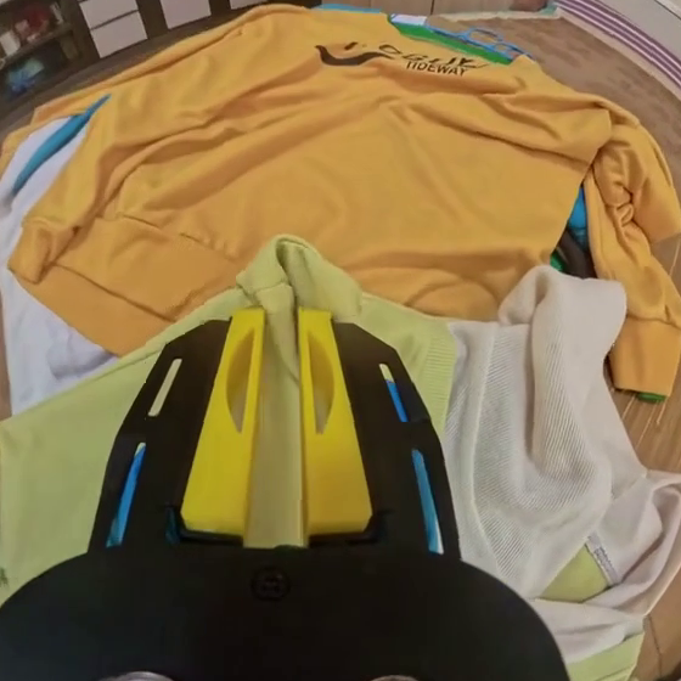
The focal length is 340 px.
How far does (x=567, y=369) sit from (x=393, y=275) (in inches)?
4.65

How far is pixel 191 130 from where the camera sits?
0.278 m

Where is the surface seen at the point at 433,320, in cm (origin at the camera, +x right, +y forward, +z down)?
(5.5, 19.9, -1.1)

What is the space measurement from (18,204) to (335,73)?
1.366 ft

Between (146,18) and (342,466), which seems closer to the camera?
(342,466)

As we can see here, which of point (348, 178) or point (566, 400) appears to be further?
point (348, 178)

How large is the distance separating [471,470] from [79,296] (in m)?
0.320

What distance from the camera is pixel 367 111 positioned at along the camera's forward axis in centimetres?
27.2

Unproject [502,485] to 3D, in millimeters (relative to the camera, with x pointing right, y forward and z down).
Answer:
(95, 177, 81)

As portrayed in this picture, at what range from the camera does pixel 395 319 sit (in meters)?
0.194

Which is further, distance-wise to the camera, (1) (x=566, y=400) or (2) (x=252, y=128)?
(2) (x=252, y=128)

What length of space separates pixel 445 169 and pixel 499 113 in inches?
4.09

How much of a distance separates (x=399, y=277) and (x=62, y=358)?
26.2 cm

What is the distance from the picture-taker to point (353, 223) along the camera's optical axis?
0.221 metres

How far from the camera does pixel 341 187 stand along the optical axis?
236 millimetres

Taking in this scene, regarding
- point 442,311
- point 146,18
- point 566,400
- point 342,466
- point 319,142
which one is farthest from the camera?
point 146,18

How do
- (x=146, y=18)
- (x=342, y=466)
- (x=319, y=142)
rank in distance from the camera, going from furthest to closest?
(x=146, y=18)
(x=319, y=142)
(x=342, y=466)

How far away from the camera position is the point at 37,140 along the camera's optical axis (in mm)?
279

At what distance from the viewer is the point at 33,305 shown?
0.233 metres

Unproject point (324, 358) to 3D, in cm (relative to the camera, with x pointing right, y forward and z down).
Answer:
(-0.5, 9.8, 0.5)

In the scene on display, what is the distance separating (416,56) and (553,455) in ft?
1.350

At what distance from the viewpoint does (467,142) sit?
10.04 inches

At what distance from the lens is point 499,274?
0.225 metres
